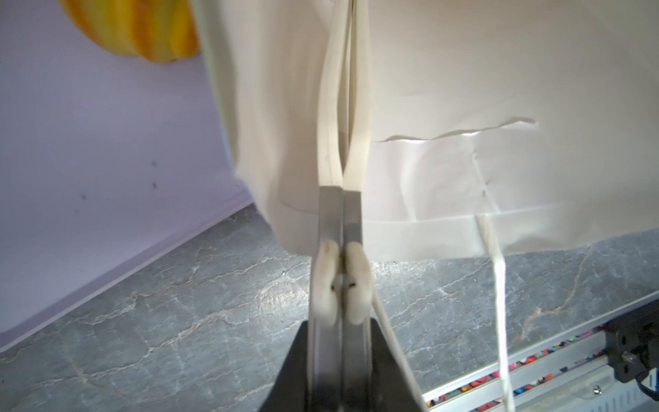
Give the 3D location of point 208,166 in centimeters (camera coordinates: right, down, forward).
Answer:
(-9.4, -2.6, 17.4)

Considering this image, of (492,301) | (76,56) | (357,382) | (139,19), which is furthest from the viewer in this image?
(492,301)

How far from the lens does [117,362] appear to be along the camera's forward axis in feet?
0.59

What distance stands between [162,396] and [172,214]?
141mm

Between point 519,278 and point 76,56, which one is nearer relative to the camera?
point 76,56

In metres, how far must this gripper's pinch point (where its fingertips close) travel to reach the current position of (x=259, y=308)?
0.12

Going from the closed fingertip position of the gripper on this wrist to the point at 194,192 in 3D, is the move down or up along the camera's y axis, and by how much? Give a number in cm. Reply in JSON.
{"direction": "up", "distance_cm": 5.8}

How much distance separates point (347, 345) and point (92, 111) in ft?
0.71

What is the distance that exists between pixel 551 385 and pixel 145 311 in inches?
16.33

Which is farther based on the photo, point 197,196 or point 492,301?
point 492,301

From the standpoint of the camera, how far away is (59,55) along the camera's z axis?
153mm

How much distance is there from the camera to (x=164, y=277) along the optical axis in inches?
7.06

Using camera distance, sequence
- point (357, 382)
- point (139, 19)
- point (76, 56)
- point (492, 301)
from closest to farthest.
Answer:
point (357, 382), point (139, 19), point (76, 56), point (492, 301)

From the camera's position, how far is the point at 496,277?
23.0 cm

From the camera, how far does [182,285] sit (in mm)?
182

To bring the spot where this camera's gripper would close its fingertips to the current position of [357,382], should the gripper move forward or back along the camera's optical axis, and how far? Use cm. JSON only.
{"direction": "back", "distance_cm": 3.0}

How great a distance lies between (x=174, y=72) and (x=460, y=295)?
11.69 inches

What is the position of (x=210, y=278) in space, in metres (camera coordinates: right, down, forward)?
(-0.098, 0.056, 0.184)

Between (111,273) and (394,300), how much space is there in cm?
22.1

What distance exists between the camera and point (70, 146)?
0.16 m

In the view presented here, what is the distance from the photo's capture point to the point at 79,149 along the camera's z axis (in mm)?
159

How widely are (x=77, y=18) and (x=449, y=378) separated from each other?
1.244 ft

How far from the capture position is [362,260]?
0.232ft

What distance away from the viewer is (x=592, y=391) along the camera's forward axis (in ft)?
0.88

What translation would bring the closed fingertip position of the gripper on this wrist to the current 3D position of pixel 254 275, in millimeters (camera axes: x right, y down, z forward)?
(-64, 5, 96)

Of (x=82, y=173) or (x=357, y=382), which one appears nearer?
(x=357, y=382)

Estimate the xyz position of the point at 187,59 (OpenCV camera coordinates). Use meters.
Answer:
(-0.104, -0.095, 0.164)
